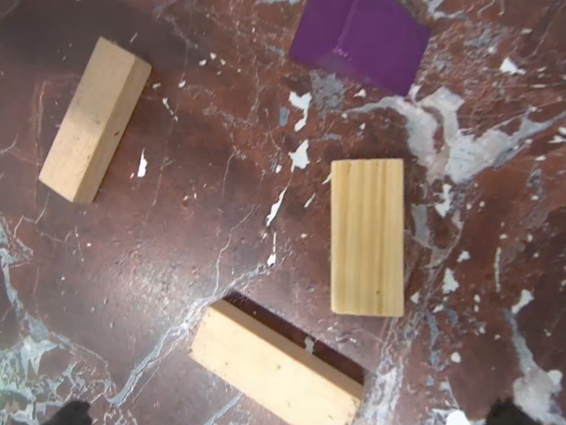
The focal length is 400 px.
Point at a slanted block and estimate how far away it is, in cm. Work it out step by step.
Location: (276, 378)
Edge pixels: (198, 326), (351, 422)
Size in pixels = sqrt((351 - 198)^2 + (422 - 326)^2) = 181 px
Physical size: about 7.6 cm
Depth = focal length * physical size / size in pixels = 400 * 7.6 / 181 = 16.8 cm
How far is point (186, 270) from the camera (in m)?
0.200
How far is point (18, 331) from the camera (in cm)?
22.2
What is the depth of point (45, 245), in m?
0.220
